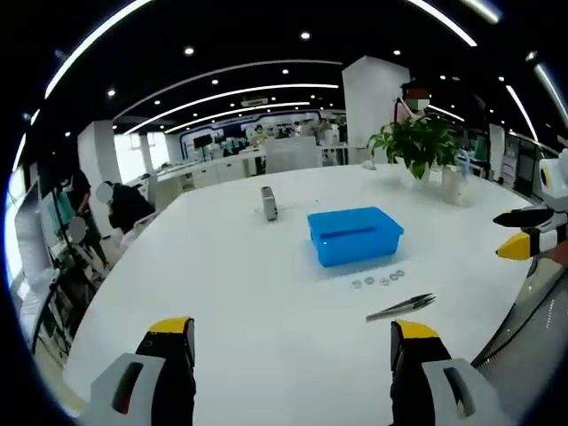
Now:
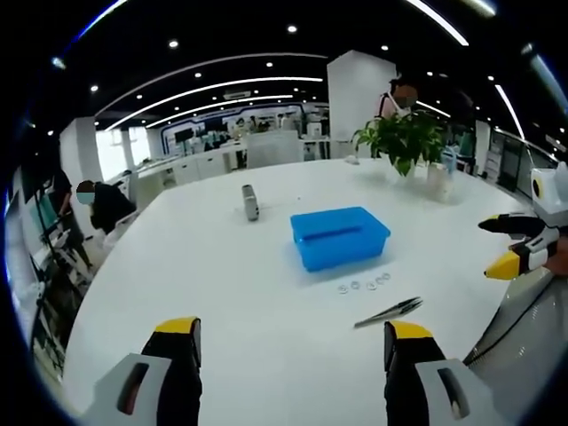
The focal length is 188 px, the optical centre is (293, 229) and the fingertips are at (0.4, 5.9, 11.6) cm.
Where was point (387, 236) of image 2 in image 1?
[400, 234]
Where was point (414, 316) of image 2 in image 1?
[425, 312]
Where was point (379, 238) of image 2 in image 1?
[393, 236]
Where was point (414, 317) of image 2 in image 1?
[425, 313]
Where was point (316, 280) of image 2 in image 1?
[331, 275]
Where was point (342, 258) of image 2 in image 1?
[356, 255]
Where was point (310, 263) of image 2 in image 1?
[325, 259]
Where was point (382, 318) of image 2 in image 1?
[395, 312]
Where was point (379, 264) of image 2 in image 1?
[393, 262]
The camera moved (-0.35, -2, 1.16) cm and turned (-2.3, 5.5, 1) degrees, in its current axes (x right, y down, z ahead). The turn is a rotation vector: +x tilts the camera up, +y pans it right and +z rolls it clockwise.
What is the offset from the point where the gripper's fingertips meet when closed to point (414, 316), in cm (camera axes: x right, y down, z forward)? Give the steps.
Same point in image 1: (425, 312)
Lens distortion: too large to triangulate
Depth ≈ 21.5 cm
Right of the camera ≈ 17.8 cm
Down from the camera ≈ 12.9 cm
Offset = (right, down, depth) − fingertips = (17.8, 12.9, 21.5) − (0.4, 5.9, 11.6) = (17.4, 7.0, 9.9) cm
Between the fingers? no
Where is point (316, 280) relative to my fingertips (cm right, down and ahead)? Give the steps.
Same point in image 1: (331, 275)
Lens distortion: small
Without the rotation = (331, 275) rotated by (2.3, -5.5, -1) degrees = (313, 266)
Disparity in y = 266 − 280 = -14 px
Pixels from centre = 266 − 229 = 37 px
Depth = (focal length × move down − pixels from centre × move ahead) ÷ disparity = (188 × (-2) − 37 × 1.16) ÷ (-14) = (-376 − 42.92) ÷ (-14) = -418.92 ÷ (-14) = 29.9 cm
Right of the camera ≈ 3.7 cm
Down from the camera ≈ 8.3 cm
Offset = (right, down, depth) − fingertips = (3.7, 8.3, 29.9) − (0.4, 5.9, 11.6) = (3.3, 2.4, 18.3) cm
Between the fingers? no
